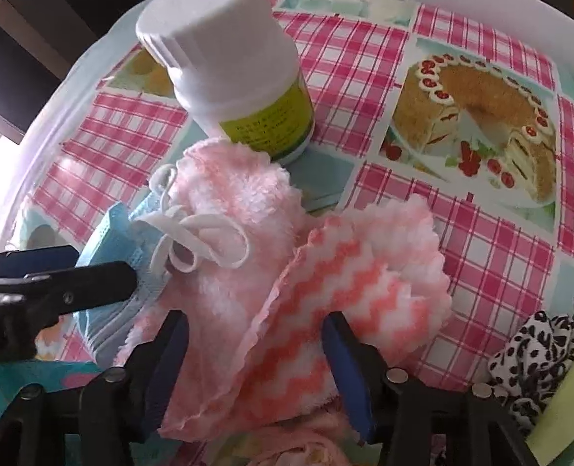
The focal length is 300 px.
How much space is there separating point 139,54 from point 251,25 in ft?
0.748

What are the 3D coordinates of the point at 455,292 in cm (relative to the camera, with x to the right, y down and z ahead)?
(8.1, 2.8, 12.6)

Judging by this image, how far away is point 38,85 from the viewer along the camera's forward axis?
397 millimetres

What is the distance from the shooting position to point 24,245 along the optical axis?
0.188m

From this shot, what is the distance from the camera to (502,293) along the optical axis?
0.119m

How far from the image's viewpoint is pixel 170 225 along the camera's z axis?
117mm

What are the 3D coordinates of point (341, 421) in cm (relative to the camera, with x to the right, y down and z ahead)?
(2.5, 7.7, 10.7)

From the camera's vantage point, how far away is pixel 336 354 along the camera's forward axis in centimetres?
9.9

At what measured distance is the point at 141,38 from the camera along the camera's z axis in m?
0.083

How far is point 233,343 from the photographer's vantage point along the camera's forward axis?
11.3cm

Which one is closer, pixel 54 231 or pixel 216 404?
pixel 216 404

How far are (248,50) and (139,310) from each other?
11.6cm

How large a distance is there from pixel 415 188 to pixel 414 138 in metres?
0.031

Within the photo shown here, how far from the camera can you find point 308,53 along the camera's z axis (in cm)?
19.0

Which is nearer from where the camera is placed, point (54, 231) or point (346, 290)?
point (346, 290)

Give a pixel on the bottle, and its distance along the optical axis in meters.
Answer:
(233, 62), 0.093 meters

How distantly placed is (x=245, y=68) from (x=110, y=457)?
0.405 feet

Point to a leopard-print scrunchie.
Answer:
(537,357)

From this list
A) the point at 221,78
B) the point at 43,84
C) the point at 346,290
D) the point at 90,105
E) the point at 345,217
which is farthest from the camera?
the point at 43,84
